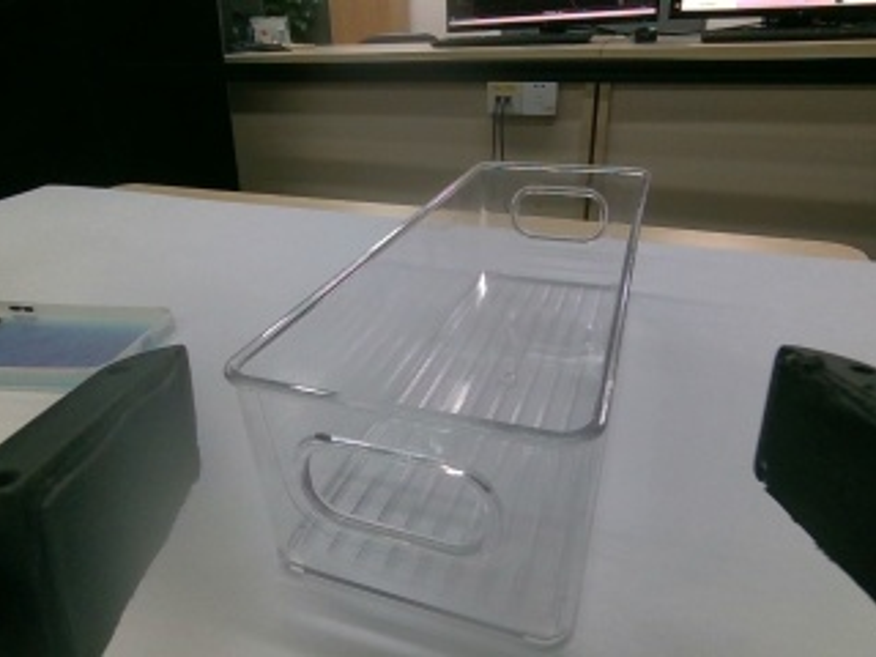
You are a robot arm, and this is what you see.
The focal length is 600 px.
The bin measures 9.9 centimetres across.
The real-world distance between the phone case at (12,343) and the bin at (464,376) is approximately 25.9 centimetres.
